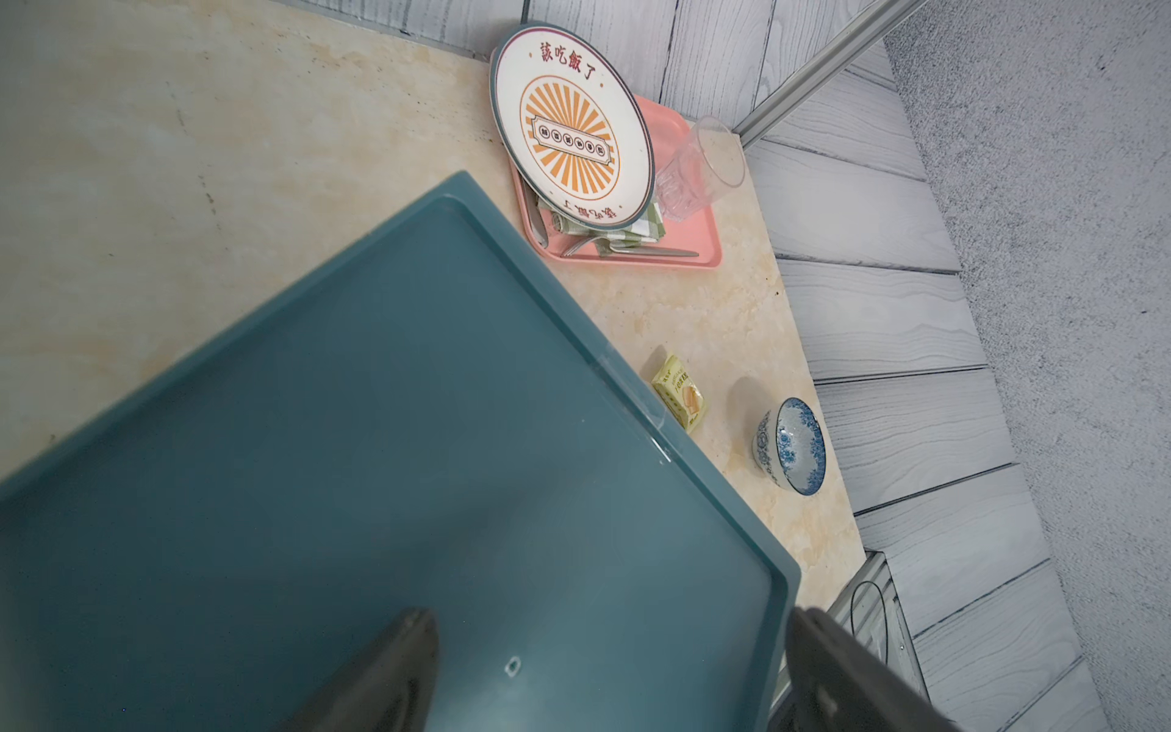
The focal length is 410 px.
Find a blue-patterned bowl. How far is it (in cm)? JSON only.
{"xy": [790, 440], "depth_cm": 56.2}
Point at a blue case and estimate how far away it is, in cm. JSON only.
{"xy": [412, 440], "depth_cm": 10.4}
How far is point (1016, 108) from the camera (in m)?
0.496
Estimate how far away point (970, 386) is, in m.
0.577
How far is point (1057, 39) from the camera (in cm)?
46.4
